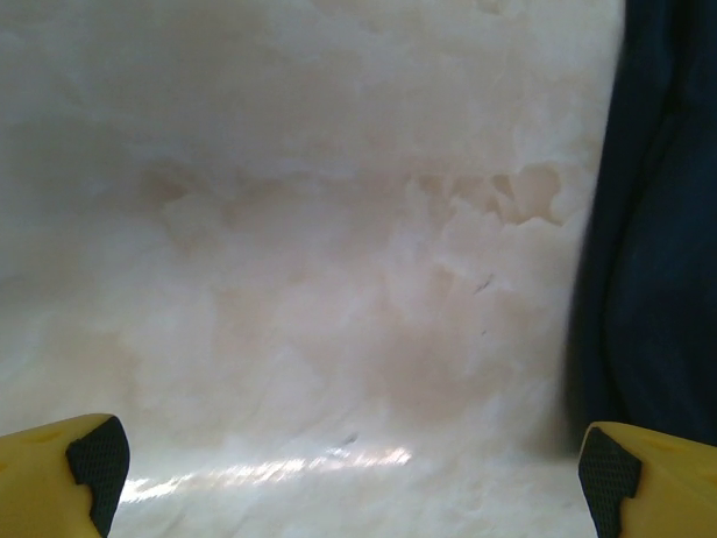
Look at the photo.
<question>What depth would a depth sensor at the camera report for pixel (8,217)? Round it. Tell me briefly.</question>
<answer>Somewhere near 5 inches.</answer>
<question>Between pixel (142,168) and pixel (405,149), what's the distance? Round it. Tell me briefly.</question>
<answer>4 inches</answer>
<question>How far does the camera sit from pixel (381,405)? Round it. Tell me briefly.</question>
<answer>Pixel (381,405) sits about 7 inches away.</answer>
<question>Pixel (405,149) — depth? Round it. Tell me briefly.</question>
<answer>It's roughly 7 inches from the lens.</answer>
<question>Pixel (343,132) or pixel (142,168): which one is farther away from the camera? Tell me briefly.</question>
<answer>Pixel (343,132) is the more distant one.</answer>
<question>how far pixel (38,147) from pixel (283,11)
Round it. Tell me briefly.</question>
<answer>roughly 3 inches</answer>
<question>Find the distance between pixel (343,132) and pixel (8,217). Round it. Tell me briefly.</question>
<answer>~4 inches</answer>
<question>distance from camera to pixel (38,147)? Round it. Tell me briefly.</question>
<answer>Approximately 5 inches.</answer>
